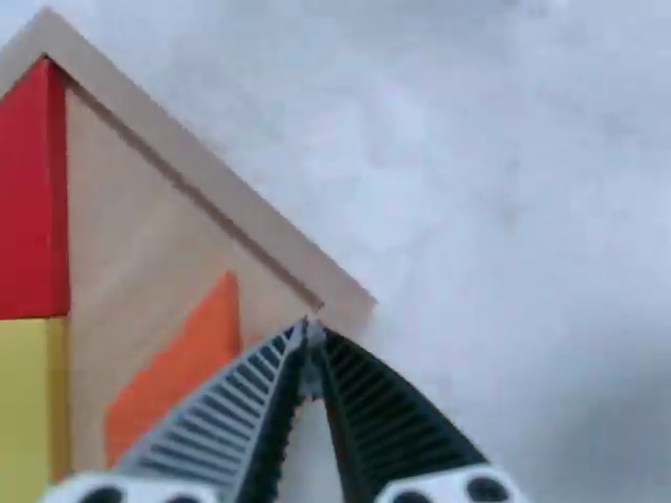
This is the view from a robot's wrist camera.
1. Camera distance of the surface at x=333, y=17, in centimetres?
14 centimetres.
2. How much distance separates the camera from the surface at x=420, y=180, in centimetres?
13 centimetres.
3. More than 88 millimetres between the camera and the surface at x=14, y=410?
Yes.
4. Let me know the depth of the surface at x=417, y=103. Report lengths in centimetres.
13 centimetres.
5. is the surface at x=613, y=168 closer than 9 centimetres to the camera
No.
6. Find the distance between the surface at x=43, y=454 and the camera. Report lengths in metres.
0.12 metres.
